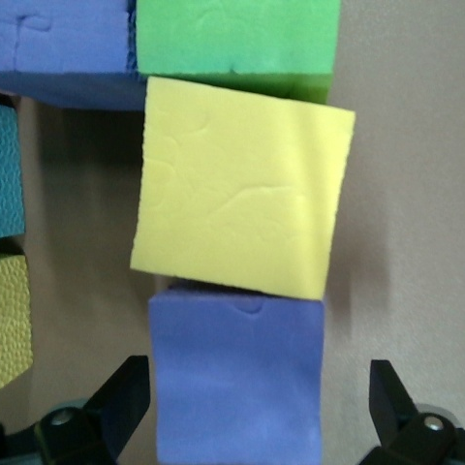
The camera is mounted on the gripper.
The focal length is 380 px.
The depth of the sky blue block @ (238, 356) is 5 inches.
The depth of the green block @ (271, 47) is 4 inches.
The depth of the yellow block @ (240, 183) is 4 inches.
